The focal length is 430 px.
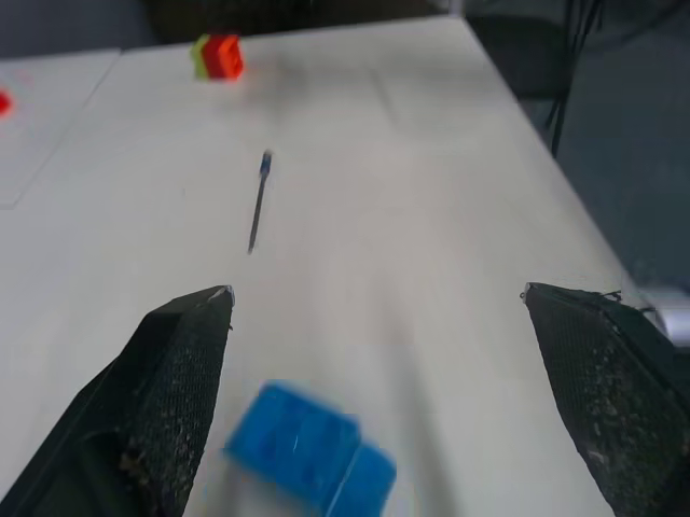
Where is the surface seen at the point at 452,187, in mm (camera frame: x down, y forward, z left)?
(-47, 278, -70)

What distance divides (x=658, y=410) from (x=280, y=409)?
0.391 ft

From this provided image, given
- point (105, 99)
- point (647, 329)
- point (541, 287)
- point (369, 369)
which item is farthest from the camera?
point (105, 99)

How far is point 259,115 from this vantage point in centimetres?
35.9

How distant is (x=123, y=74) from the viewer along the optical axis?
0.45 metres

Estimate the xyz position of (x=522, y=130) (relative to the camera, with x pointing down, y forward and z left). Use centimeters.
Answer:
(-9.7, 31.6, -13.2)

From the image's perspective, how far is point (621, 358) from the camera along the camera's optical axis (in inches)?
2.67

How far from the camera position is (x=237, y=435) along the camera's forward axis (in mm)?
151

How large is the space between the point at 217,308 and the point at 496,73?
0.38 metres

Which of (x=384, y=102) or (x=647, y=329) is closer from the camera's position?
(x=647, y=329)

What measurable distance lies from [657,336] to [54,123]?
477 mm

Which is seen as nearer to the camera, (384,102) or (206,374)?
(206,374)

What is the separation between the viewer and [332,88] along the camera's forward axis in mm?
379

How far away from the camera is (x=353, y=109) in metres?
0.35

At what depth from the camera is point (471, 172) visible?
28.7cm

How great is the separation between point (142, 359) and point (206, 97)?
14.85 inches

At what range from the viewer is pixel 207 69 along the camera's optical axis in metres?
0.41

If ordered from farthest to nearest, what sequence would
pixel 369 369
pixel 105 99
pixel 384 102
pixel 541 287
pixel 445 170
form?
pixel 105 99, pixel 384 102, pixel 445 170, pixel 369 369, pixel 541 287

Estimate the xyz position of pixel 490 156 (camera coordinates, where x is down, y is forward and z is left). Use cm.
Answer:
(-7.3, 29.7, -10.2)

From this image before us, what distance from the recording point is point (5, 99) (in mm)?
415

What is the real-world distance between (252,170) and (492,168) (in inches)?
6.58

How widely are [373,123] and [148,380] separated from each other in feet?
1.00

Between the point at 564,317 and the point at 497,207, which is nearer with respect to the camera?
the point at 564,317
